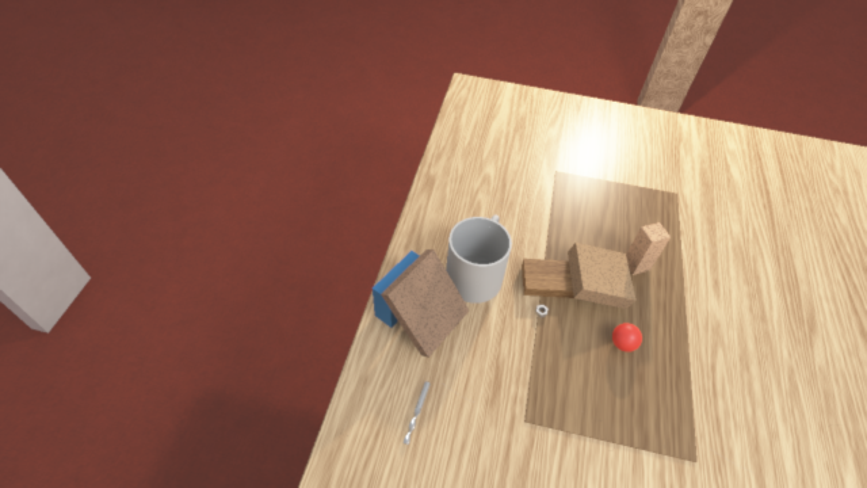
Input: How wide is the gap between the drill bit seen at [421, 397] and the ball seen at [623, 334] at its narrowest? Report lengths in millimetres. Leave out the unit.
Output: 266
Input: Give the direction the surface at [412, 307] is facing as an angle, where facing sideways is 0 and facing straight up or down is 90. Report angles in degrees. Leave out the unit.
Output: 39
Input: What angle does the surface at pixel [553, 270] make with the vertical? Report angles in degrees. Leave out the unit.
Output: 90
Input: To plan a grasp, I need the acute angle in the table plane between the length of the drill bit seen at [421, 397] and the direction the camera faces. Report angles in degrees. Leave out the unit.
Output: 16
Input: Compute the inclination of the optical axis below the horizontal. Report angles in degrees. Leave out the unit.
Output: 52
